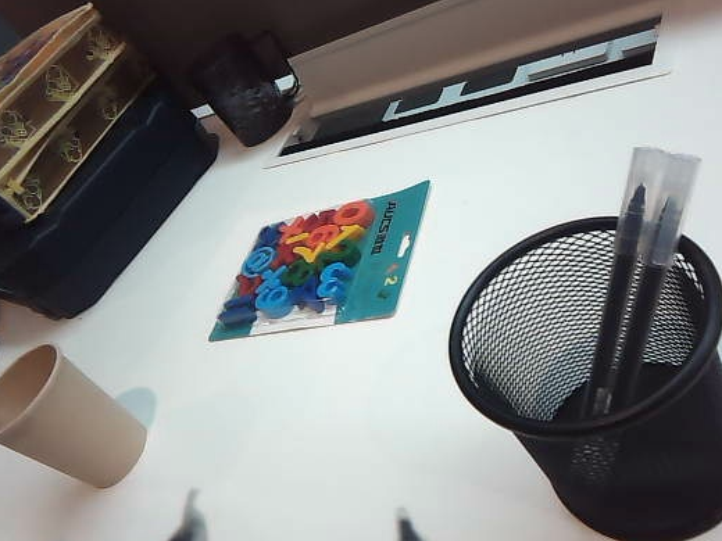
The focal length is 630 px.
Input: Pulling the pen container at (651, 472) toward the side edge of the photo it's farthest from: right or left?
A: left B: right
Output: A
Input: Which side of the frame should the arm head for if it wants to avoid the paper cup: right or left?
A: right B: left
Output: A
